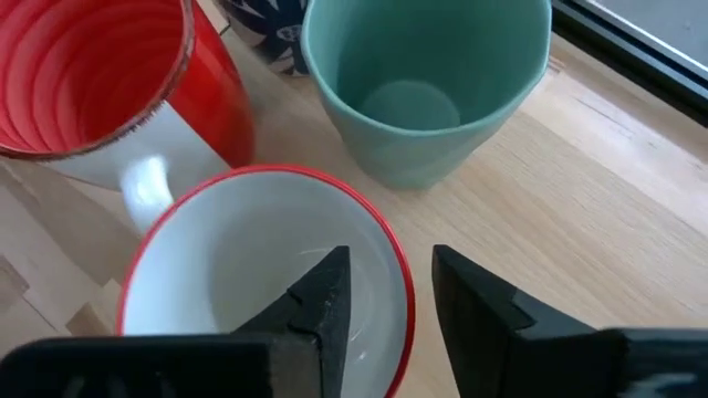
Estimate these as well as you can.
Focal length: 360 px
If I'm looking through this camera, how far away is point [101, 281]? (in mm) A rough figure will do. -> The depth is 263 millimeters.
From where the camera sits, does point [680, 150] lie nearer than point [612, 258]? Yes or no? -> No
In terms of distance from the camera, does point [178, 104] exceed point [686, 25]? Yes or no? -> No
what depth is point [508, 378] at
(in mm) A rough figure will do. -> Somewhere near 62 millimeters.
